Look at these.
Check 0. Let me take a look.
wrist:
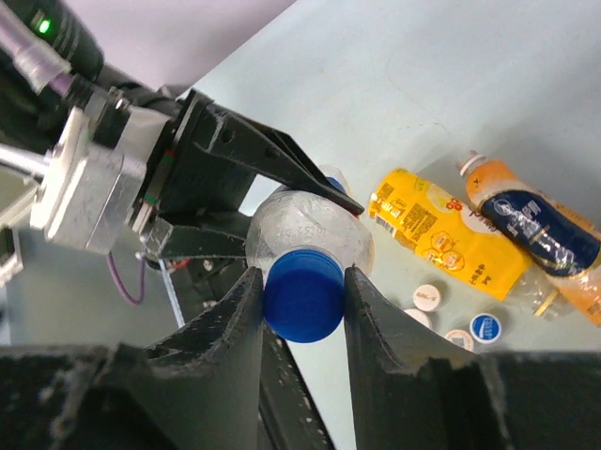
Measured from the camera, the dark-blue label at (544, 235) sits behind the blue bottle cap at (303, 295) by 0.231 metres.
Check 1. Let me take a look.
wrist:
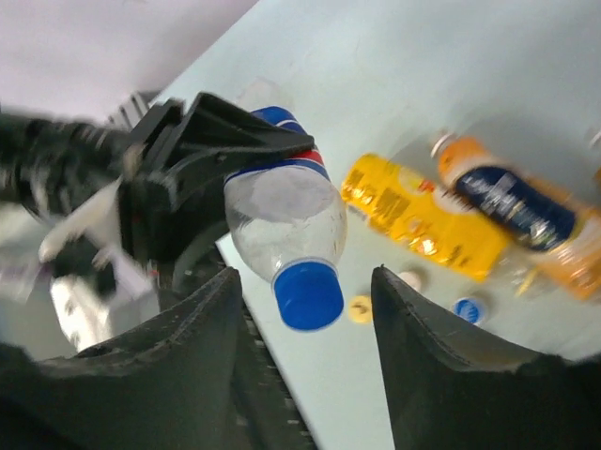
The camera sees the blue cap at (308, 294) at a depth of 0.180 metres.
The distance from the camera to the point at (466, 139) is 0.394 metres.
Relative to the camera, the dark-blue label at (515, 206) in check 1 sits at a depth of 0.353 metres.
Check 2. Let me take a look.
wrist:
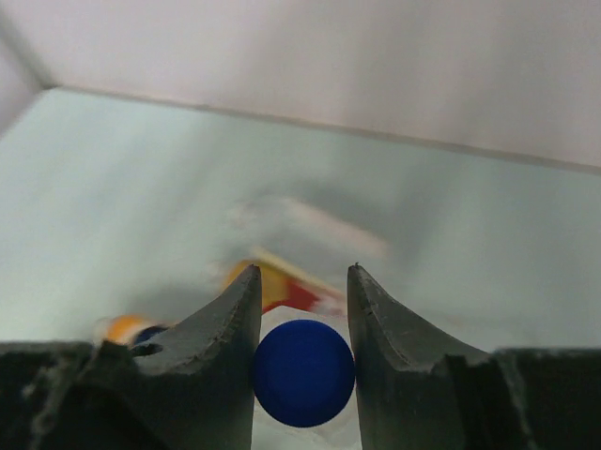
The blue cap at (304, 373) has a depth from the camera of 0.109 metres.
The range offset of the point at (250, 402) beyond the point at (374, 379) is 0.028 metres.
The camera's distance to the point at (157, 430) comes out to 0.054 metres.
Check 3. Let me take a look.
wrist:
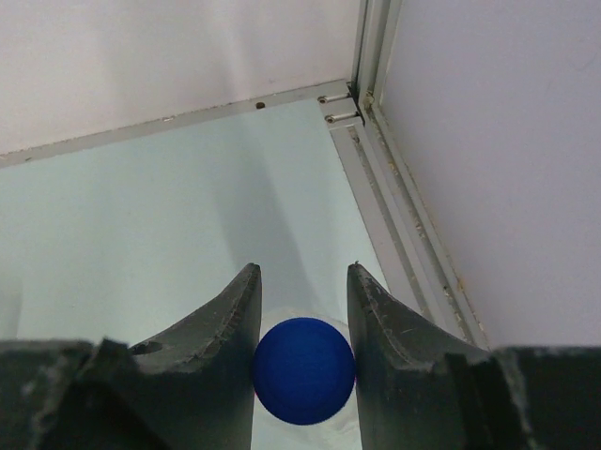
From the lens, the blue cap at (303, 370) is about 0.105 metres away.
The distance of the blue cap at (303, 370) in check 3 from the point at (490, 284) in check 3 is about 0.291 metres.
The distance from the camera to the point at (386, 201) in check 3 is 0.421 metres.
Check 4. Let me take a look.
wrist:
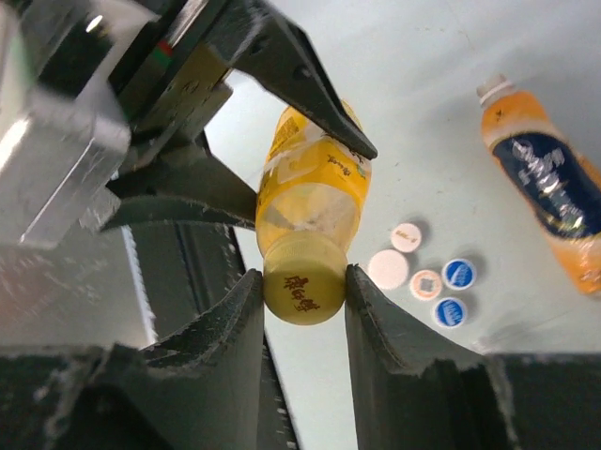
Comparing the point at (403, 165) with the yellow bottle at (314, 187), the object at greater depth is the point at (403, 165).
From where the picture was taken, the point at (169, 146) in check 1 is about 0.200 metres away.
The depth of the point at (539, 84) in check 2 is 0.510 metres.
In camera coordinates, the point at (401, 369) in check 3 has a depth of 0.059 metres.
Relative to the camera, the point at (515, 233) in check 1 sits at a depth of 0.357 metres.
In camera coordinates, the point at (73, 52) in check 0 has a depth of 0.198 metres.
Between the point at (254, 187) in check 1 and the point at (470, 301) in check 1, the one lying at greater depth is the point at (470, 301) in check 1.
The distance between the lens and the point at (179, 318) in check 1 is 0.096 metres.
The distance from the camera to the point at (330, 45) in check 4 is 0.459 metres.
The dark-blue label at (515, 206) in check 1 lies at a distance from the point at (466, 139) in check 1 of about 0.084 metres.
